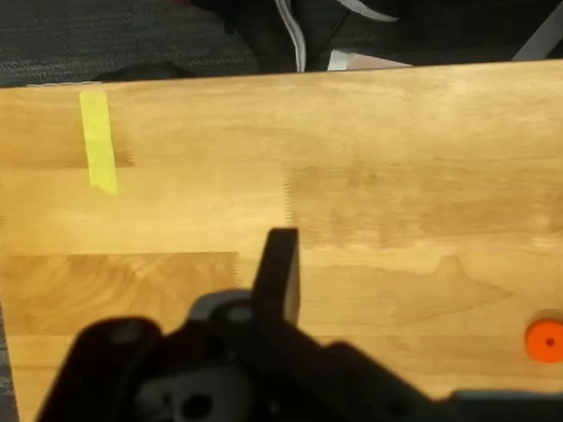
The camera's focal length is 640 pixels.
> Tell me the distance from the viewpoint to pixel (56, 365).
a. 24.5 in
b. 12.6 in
a
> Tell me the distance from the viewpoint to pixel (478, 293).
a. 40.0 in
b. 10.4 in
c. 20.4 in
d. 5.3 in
c
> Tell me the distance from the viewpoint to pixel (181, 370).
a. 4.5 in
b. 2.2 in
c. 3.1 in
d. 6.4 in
a
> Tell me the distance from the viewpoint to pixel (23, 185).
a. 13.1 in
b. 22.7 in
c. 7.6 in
b
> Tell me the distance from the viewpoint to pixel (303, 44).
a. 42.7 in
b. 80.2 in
a
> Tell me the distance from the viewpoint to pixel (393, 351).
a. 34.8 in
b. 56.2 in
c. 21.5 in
c
